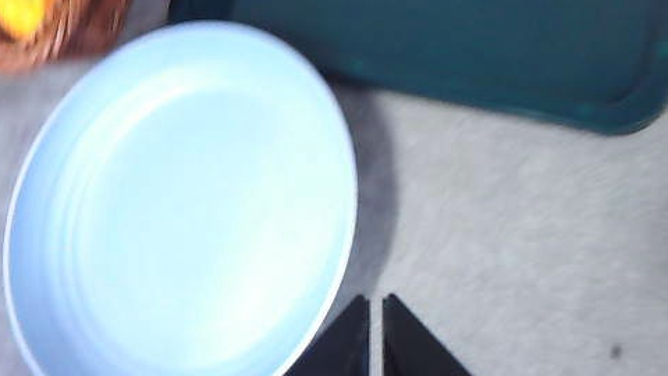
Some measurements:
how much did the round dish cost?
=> Can't tell from the photo
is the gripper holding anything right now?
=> Nothing visible between the fingers
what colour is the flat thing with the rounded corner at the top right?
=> It's a dark teal green.
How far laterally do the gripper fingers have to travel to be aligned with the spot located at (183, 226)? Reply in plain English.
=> I need to move sideways to line up with the spot located at (183, 226), and the move is 0.099 m left.
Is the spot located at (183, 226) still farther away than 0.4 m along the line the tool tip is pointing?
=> No.
